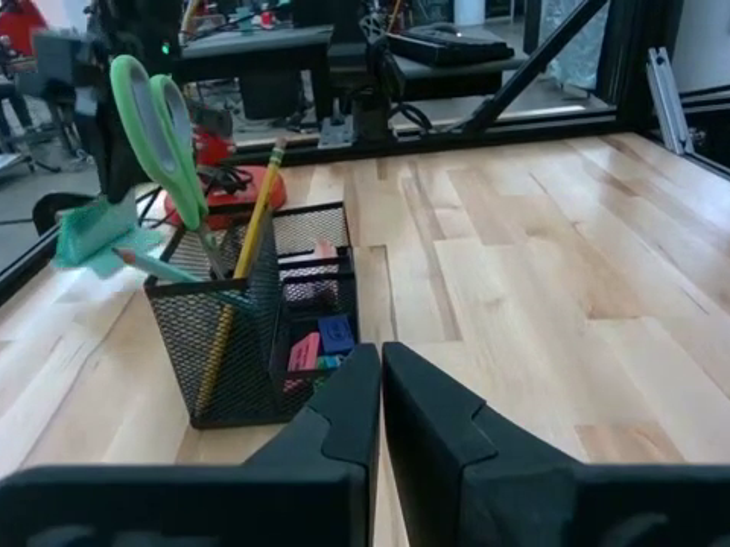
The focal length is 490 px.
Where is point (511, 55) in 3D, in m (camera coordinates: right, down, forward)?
(0.265, -0.397, 0.913)

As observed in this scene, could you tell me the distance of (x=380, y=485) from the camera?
9.13 inches

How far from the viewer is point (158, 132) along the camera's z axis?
274 millimetres

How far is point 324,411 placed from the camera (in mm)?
73

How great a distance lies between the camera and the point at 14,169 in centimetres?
323.4

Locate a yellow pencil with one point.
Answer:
(245, 252)

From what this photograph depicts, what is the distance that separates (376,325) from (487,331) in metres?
0.08

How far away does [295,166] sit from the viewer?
2.239 feet

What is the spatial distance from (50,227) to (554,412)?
604mm

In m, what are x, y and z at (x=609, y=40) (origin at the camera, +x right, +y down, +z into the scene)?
(0.338, -0.324, 0.704)

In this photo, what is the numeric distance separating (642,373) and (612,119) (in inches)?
20.02

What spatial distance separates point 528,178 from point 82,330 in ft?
1.58

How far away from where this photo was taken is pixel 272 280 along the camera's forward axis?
1.072ft

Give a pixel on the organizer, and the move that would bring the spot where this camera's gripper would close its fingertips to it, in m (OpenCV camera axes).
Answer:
(254,342), offset (-0.064, 0.018, 0.160)

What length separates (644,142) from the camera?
0.64 m

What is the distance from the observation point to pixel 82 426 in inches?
11.74

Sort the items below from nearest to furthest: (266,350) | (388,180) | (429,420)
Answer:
(429,420)
(266,350)
(388,180)

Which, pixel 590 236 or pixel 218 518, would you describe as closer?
pixel 218 518

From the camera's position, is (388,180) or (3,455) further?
(388,180)
